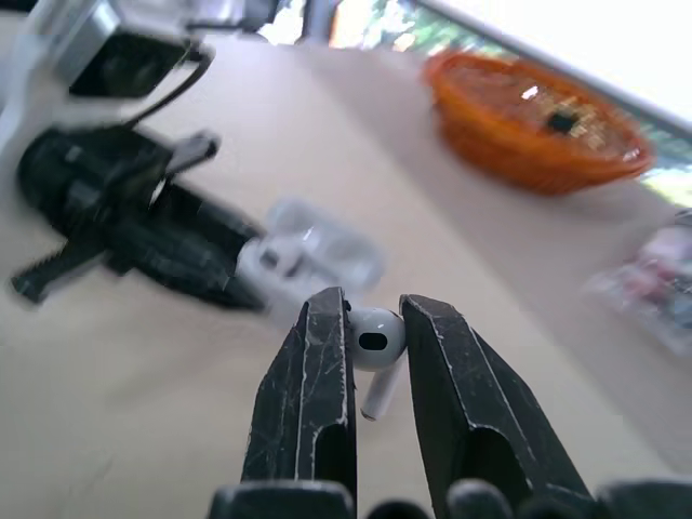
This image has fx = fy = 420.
Is the case at (308, 250) or point (526, 110) the nearer one? -> case at (308, 250)
Give the depth of point (28, 66) relative to the camera. Measure in centimeters. Number only. -> 15.0
How far from point (318, 253) is the case at (308, 250), in centimeters? Number only. -> 0.4
what is distance of point (198, 51) to the camera
Measure in centimeters. Number only. -> 18.5
Point (474, 387) closer than 3 centimeters to the lens? (yes/no) -> no
Which one is farther, camera-wise: point (318, 253) or point (7, 353)? -> point (7, 353)
What is the true 3D distance from point (526, 110) to point (7, 353), in centimeters? Number only. -> 58.1
How far is point (228, 228) from me, looking through this camera, in centimeters? Number only. -> 18.0
